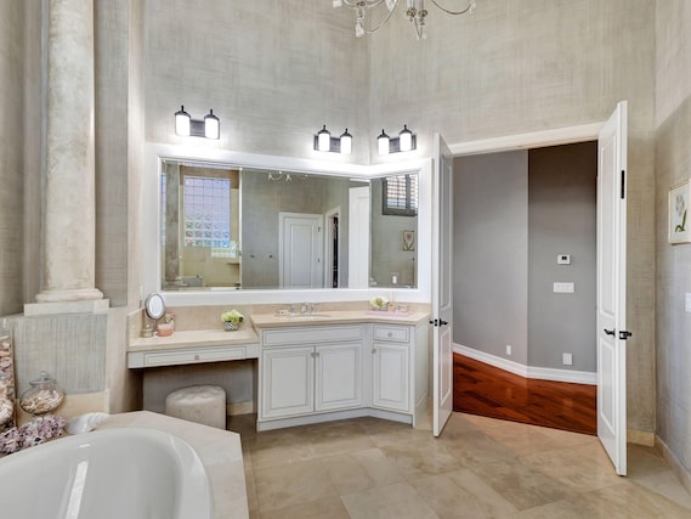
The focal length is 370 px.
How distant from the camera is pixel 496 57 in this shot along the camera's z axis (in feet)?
10.7

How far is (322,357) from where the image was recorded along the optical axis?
10.1 feet

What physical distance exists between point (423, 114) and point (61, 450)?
11.6 feet

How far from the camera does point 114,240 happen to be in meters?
2.41

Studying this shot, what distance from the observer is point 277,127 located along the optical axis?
3517mm

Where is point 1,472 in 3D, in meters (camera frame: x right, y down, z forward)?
(-1.23, 0.76, 1.34)

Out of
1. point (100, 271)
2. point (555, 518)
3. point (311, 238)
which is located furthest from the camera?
point (311, 238)

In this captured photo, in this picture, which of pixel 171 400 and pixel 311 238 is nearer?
pixel 171 400

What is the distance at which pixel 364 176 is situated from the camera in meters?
3.79

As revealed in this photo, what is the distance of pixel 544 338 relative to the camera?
4.38 metres

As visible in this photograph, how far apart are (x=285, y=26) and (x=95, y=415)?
3.50 metres

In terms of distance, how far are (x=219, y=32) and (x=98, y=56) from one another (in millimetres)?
1306

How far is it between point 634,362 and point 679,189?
4.29 ft

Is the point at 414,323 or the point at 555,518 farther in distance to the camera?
the point at 414,323

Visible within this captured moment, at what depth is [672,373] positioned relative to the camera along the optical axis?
97.2 inches

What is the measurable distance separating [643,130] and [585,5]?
110 centimetres

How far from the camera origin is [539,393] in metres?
3.92

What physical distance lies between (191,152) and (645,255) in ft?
12.3

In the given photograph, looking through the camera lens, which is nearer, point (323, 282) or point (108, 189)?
point (108, 189)

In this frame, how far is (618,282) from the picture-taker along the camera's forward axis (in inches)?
92.5

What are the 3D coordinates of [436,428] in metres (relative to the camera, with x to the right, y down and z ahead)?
(0.71, 1.31, 2.87)

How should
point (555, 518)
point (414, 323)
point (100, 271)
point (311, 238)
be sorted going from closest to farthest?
1. point (555, 518)
2. point (100, 271)
3. point (414, 323)
4. point (311, 238)

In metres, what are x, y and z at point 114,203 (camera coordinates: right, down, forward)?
(-1.48, -0.36, 2.40)
